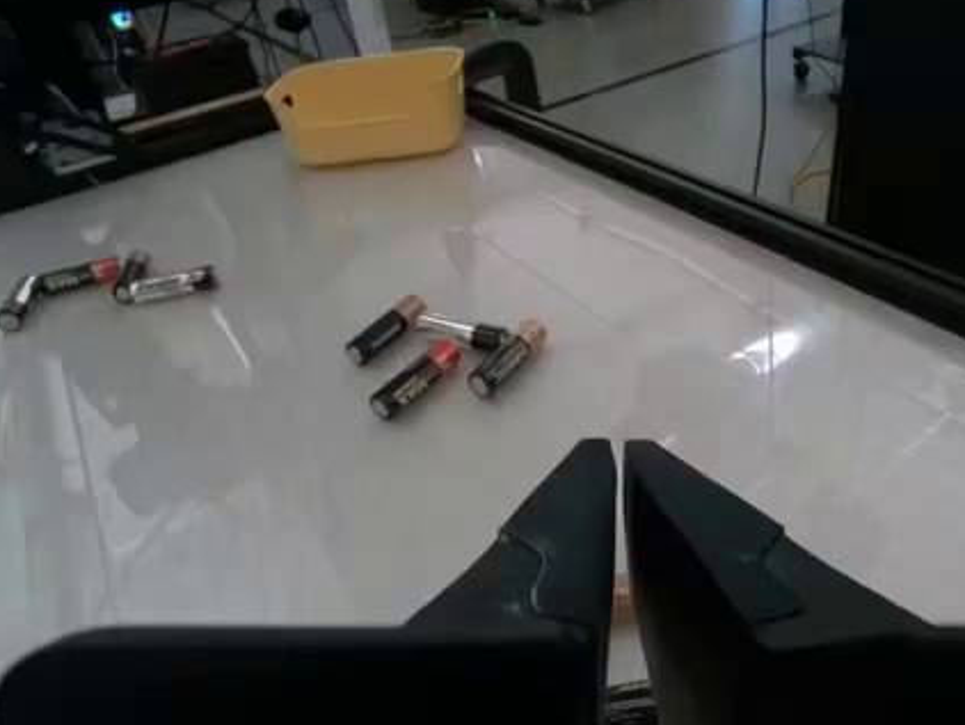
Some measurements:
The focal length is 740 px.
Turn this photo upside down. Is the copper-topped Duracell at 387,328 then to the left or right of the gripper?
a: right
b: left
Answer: a
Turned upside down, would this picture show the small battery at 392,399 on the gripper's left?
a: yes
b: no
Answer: b
